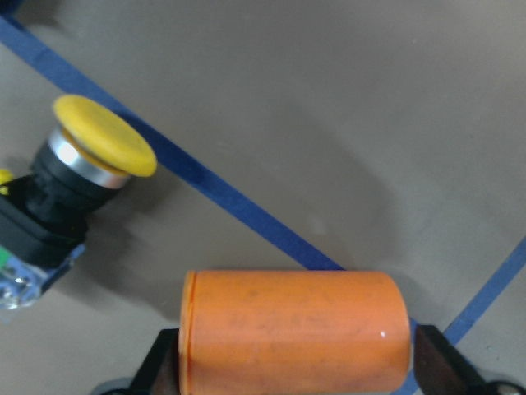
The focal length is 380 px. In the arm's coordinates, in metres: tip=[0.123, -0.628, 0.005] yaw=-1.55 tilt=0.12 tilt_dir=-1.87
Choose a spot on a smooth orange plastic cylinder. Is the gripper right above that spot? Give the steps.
Smooth orange plastic cylinder: pixel (261, 332)
Where the gripper would land: (294, 335)
Error right in the image ≈ -0.016 m
Error up in the image ≈ 0.016 m
Image right, in the arm's axes = (cos(yaw), sin(yaw)) = (cos(-1.55), sin(-1.55)) = (0.021, -1.000)
Image up, in the arm's axes = (-sin(yaw), cos(yaw)) = (1.000, 0.021)
Move = error right × image right + error up × image up = -0.016 × (0.021, -1.000) + 0.016 × (1.000, 0.021) = (0.016, 0.016) m
New position = tip + move = (0.123, -0.628) + (0.016, 0.016) = (0.139, -0.612) m
Length of the move = √(0.016² + 0.016²) = 0.023 m
Lined up (within 0.02 m)? 0.023 ≥ 0.02, so no
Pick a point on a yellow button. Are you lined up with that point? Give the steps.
Yellow button: pixel (95, 127)
Where the gripper would land: (294, 335)
Error right in the image ≈ -0.067 m
Error up in the image ≈ 0.086 m
Image right, in the arm's axes = (cos(yaw), sin(yaw)) = (cos(-1.55), sin(-1.55)) = (0.021, -1.000)
Image up, in the arm's axes = (-sin(yaw), cos(yaw)) = (1.000, 0.021)
Move = error right × image right + error up × image up = -0.067 × (0.021, -1.000) + 0.086 × (1.000, 0.021) = (0.085, 0.069) m
New position = tip + move = (0.123, -0.628) + (0.085, 0.069) = (0.208, -0.559) m
Length of the move = √(0.085² + 0.069²) = 0.109 m
Lined up (within 0.02 m)? 0.109 ≥ 0.02, so no
